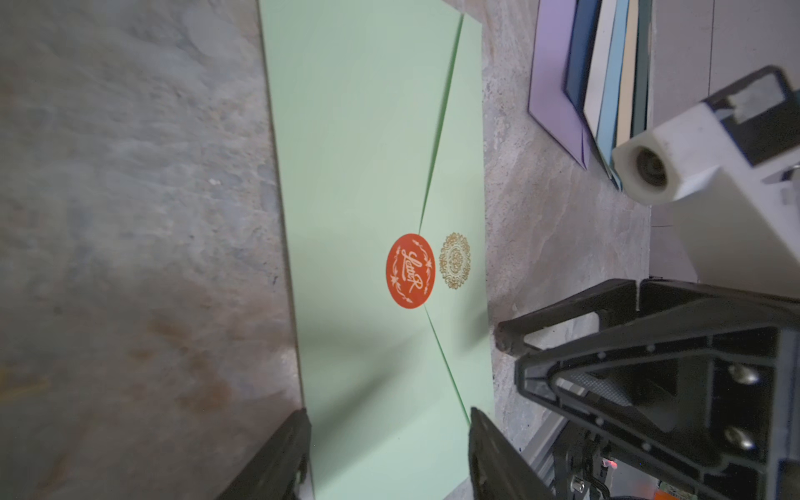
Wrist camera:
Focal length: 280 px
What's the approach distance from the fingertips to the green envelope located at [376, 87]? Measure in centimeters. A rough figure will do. Something like 6 cm.
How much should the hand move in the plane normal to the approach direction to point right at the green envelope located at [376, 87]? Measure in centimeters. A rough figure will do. Move 1 cm to the left and 9 cm up.
